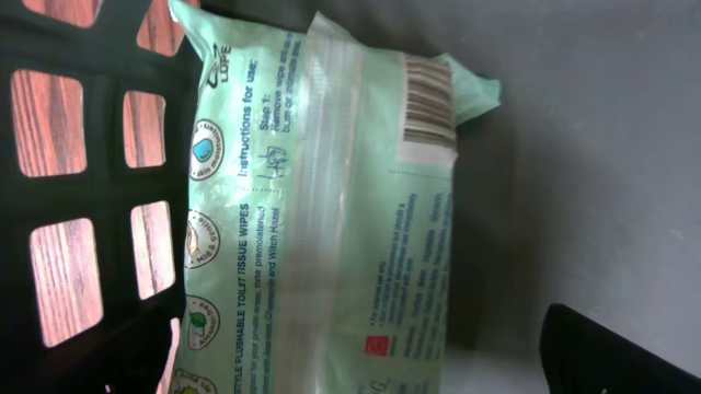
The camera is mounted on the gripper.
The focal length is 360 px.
Between the surface at (296, 209) and the surface at (138, 169), the lens is nearest to the surface at (296, 209).
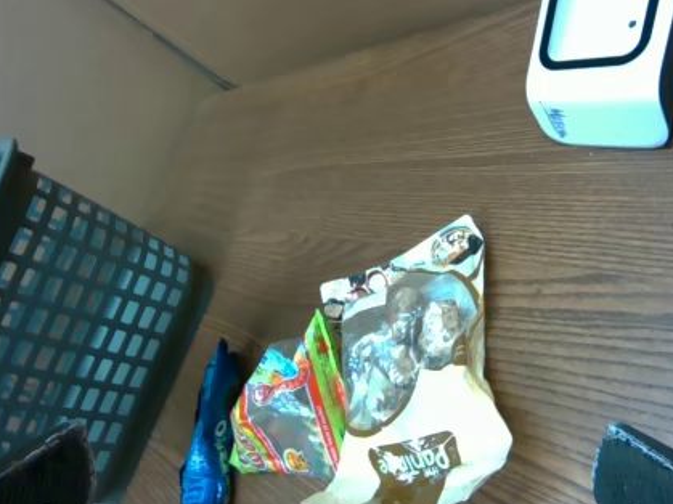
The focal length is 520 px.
Between the surface at (199, 204) and the surface at (595, 45), the lens is nearest to the surface at (595, 45).
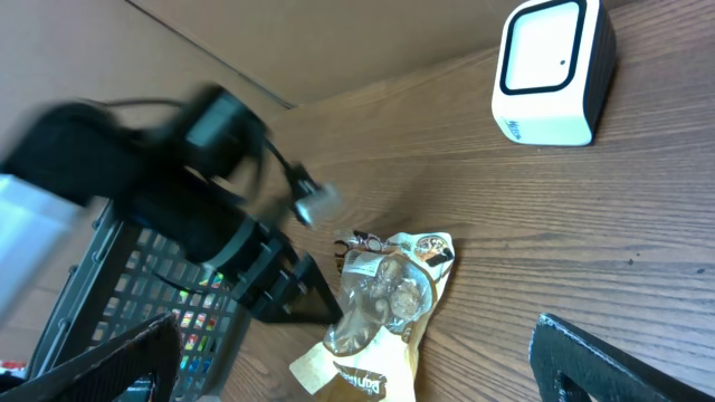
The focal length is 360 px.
Between the surface at (684, 373) and the surface at (148, 239), the lens is nearest to the surface at (684, 373).
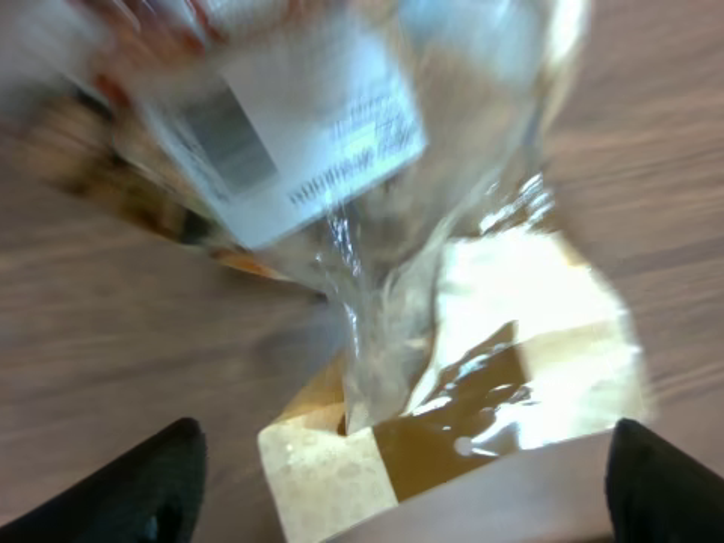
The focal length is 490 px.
Between the surface at (107, 519) and the surface at (272, 228), the lens is nearest to the surface at (107, 519).
